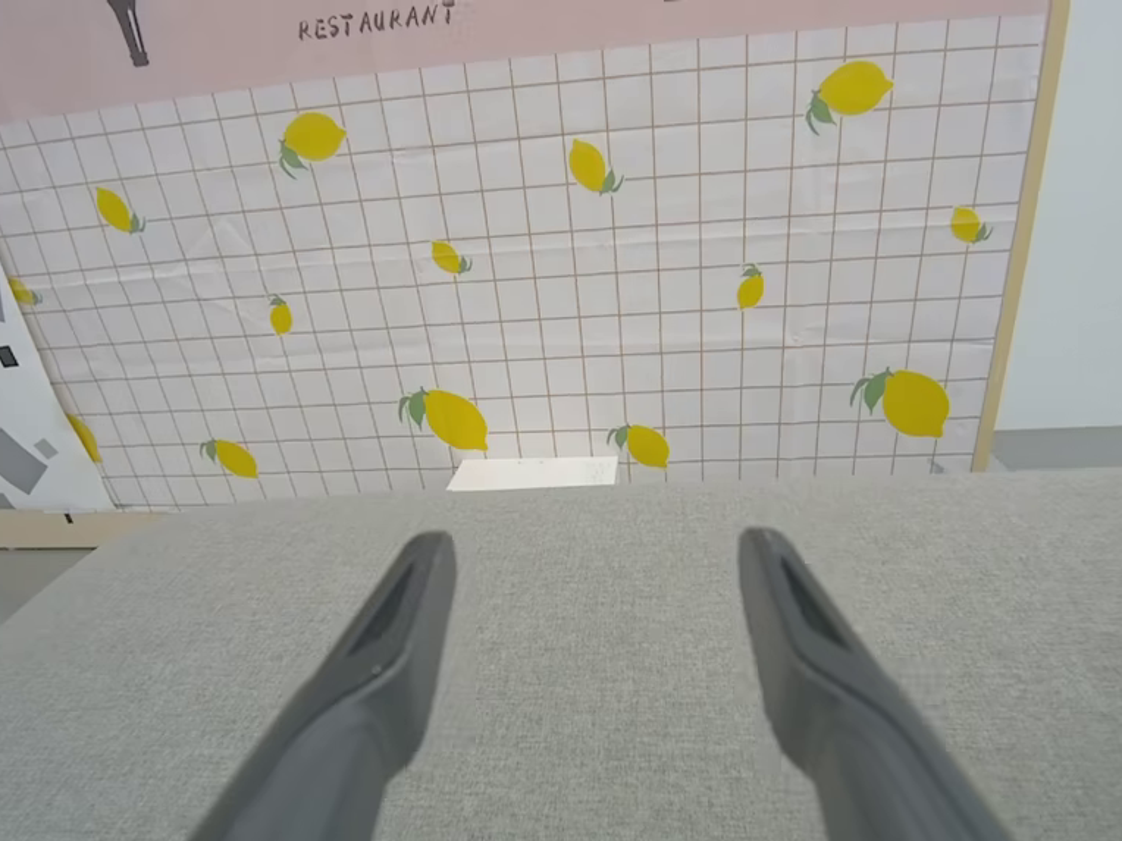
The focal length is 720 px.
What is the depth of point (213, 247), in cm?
91.3
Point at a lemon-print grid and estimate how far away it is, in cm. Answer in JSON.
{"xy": [592, 335], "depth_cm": 91.3}
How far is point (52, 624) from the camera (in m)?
0.392
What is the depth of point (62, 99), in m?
0.839
